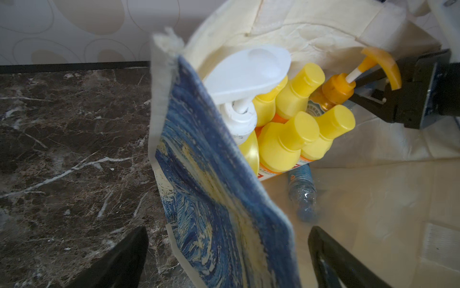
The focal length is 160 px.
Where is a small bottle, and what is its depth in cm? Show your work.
Pixel: (302, 190)
Edge pixels: (289, 198), (316, 191)
Apparent size = √((316 − 289)² + (198 − 191)²) = 28 px
Real size ≈ 5.2 cm
Depth = focal length × real size / apparent size = 160 × 5.2 / 28 = 29.7 cm
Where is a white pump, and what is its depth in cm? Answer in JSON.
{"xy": [253, 70], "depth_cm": 7.8}
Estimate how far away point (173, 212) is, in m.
0.295
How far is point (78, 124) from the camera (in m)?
0.306
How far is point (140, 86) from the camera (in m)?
0.372
